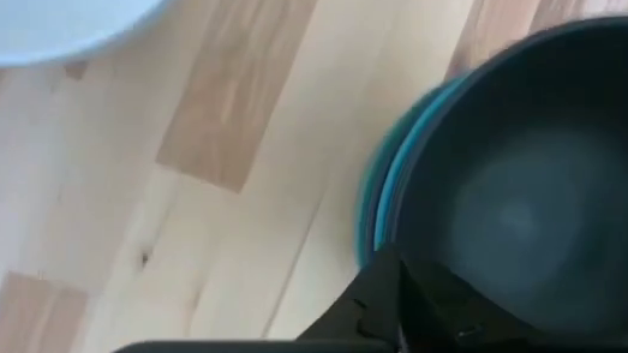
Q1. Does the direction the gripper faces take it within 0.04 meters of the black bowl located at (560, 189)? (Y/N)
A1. N

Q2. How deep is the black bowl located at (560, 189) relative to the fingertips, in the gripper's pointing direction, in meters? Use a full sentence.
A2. Moving straight along its axis, the tool tip reaches the level of the black bowl located at (560, 189) after 0.060 meters.

